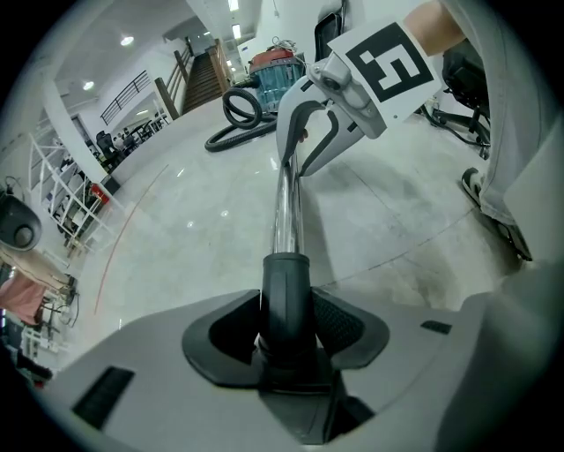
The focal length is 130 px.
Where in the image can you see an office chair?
(459, 79)

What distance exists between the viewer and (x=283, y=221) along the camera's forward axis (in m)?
0.136

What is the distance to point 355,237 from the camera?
0.169m

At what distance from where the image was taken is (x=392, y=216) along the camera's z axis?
17.4cm

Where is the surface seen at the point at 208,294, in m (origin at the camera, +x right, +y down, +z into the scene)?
(-0.105, 0.098, 0.159)

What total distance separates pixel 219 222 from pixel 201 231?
43 millimetres

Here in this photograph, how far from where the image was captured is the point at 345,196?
21.6 cm

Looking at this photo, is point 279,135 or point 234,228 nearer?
point 279,135

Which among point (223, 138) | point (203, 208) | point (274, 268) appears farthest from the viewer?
point (223, 138)

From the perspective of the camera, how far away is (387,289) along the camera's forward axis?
12.2 cm

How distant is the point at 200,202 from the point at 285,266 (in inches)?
11.40

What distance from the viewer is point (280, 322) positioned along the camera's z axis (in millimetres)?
87

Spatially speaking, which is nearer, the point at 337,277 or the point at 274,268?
the point at 274,268

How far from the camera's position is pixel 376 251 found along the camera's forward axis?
0.151 meters

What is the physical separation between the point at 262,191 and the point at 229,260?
5.96 inches

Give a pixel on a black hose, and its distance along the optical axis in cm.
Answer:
(233,110), 61.3 cm

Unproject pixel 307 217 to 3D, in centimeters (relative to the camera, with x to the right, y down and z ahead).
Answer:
(3.7, -1.0, 20.5)

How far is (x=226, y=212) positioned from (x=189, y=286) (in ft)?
0.487

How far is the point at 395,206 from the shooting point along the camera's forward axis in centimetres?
18.3
